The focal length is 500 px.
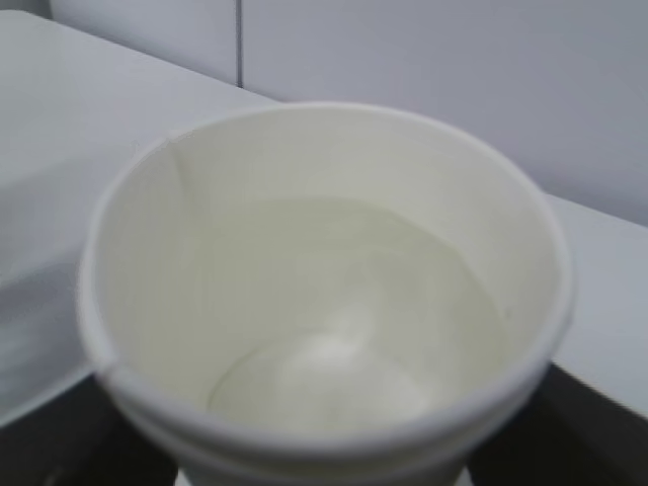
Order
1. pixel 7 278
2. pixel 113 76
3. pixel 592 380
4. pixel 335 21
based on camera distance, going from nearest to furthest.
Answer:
pixel 592 380 < pixel 7 278 < pixel 335 21 < pixel 113 76

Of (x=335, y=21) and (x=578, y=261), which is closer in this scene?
(x=578, y=261)

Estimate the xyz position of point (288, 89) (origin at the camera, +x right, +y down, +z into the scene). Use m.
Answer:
(-0.036, -0.127, 0.466)

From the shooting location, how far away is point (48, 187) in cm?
32.3

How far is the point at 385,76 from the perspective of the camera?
1.313 feet

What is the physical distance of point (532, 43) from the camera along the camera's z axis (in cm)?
32.7

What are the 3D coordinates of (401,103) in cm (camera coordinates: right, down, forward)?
(6.1, -9.8, 40.4)

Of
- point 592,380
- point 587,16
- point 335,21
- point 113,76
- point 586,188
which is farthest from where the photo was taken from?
point 113,76

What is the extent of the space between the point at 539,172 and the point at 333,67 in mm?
187

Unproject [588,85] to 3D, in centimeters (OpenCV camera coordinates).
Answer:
(16.7, -8.9, 31.9)

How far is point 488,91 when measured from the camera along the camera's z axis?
1.175 ft

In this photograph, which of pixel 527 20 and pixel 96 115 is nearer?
pixel 527 20

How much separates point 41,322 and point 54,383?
38 mm

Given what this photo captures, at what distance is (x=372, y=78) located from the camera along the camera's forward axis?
409mm

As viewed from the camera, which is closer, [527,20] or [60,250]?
[60,250]

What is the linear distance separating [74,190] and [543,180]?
1.060 feet

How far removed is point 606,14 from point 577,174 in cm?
10.4

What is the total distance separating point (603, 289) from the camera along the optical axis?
25.2 cm

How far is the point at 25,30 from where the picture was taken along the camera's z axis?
0.64 m

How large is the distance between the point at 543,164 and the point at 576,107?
0.05 metres

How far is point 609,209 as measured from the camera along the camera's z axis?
0.34m

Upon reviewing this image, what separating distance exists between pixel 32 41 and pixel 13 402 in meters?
0.57

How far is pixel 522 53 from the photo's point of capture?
333mm
